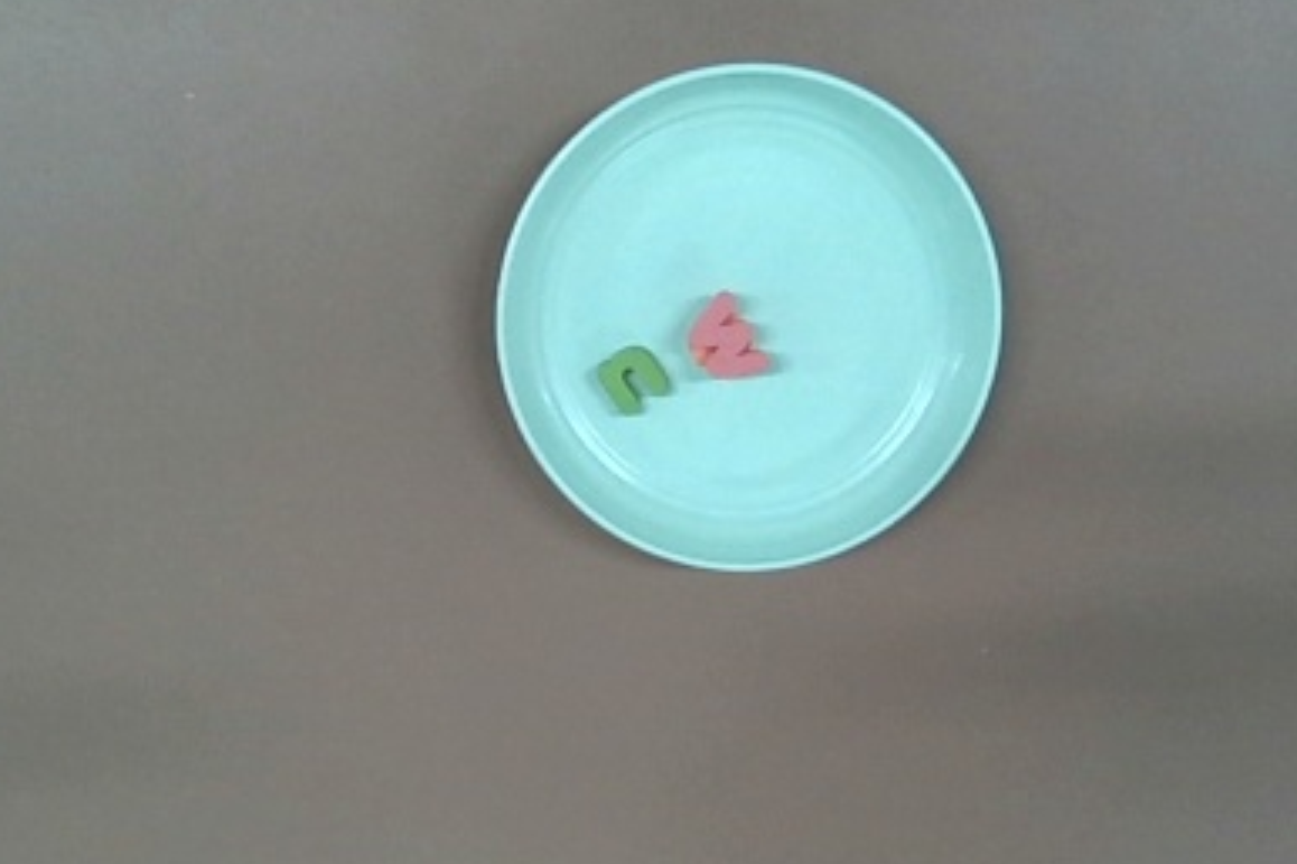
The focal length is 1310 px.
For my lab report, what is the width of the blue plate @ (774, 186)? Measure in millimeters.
I'd say 197 mm.

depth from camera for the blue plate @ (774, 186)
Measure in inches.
Around 20.2 in.

